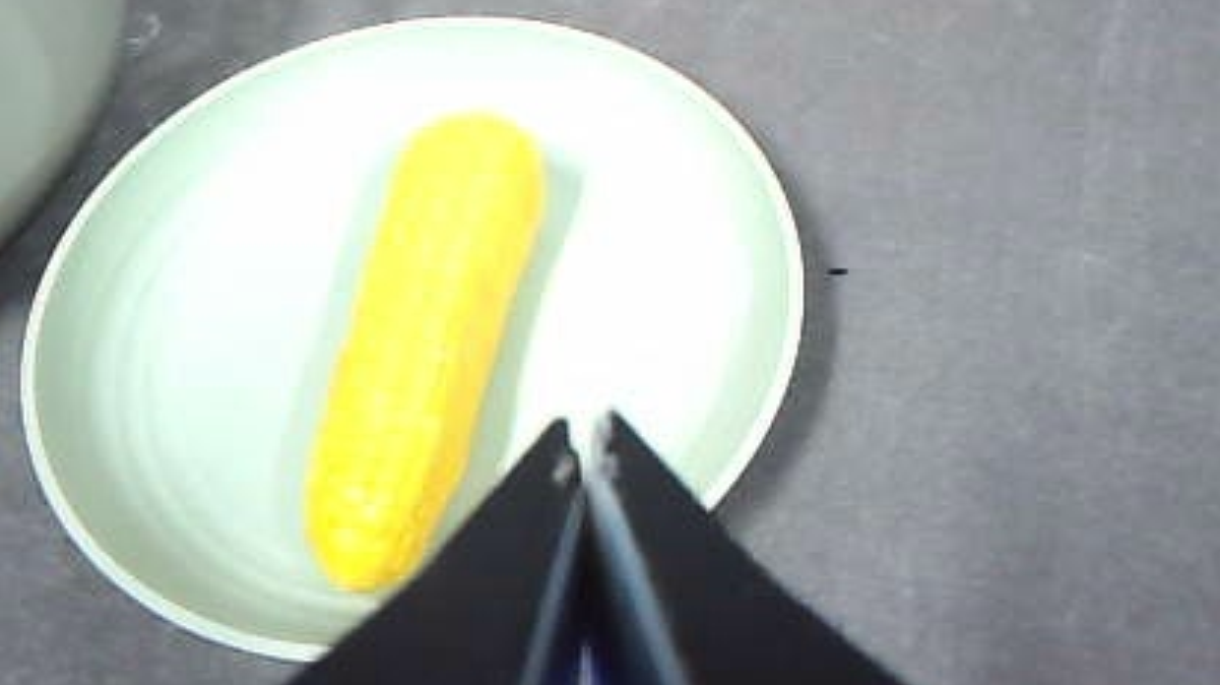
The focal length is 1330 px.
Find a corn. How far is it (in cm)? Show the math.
Pixel: (462, 211)
Opposite edges: (351, 585), (489, 115)
Size in the image = sqrt((489 - 351)**2 + (585 - 115)**2) = 490 px
Real size ~ 12.7 cm
Distance from the camera = focal length * real size / size in the image = 1330 * 12.7 / 490 = 34.5 cm
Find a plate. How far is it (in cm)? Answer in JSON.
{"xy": [187, 323], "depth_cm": 36.6}
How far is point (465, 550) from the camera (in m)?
0.10
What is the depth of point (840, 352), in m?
0.35
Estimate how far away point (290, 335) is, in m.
0.36
